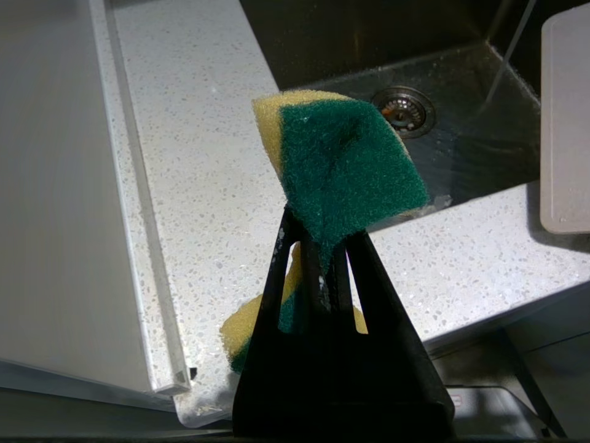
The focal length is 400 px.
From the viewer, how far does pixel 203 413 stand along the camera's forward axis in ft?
0.978

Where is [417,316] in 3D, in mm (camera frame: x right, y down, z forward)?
(94, 73, 307)

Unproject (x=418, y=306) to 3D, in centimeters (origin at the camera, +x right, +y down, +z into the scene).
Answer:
(9.5, 6.6, 31.1)

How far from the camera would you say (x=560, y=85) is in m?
0.353

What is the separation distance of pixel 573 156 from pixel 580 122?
3.1cm

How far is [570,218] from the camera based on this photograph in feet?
1.014

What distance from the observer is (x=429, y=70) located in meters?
0.768

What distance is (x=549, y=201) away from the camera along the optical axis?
0.324 metres

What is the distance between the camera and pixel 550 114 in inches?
13.73

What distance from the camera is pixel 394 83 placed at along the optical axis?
2.467ft

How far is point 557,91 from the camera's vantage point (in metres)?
0.352
